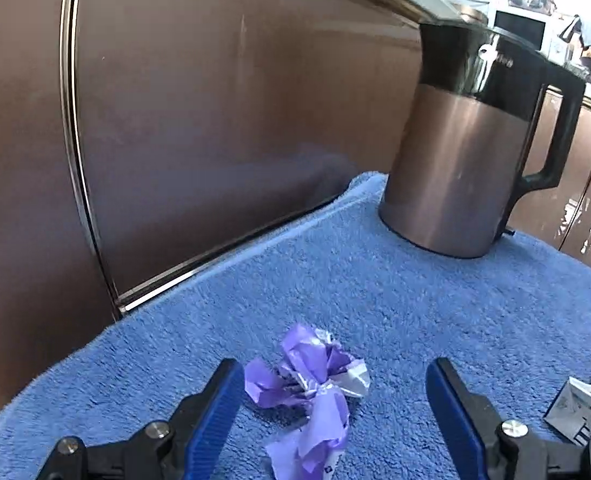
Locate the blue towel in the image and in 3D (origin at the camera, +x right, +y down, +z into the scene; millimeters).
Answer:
[394,300], at (80, 49, 257)

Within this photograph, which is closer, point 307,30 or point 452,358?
point 452,358

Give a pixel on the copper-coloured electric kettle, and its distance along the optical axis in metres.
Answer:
(470, 154), 0.280 metres

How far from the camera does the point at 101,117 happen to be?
0.208 meters

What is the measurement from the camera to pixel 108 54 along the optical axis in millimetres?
188

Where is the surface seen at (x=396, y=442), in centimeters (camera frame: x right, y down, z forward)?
(5.3, 11.0, 15.1)

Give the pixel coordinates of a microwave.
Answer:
(522, 27)

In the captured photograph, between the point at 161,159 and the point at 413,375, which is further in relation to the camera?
the point at 161,159

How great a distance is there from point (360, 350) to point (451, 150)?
20.8 cm

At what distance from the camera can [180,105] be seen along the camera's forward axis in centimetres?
25.8

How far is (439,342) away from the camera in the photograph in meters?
0.218

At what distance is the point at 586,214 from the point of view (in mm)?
797

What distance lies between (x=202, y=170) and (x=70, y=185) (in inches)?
5.12

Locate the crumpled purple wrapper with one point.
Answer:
(311, 411)

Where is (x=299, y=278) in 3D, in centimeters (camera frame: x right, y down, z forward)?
(0.3, 3.2, 27.4)

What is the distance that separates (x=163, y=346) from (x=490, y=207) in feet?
1.069

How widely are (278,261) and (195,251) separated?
0.104 m

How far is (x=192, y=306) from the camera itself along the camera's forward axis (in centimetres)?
23.4

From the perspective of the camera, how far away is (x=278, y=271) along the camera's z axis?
280mm

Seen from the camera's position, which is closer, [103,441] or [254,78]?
[103,441]

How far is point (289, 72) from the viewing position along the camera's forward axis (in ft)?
1.081
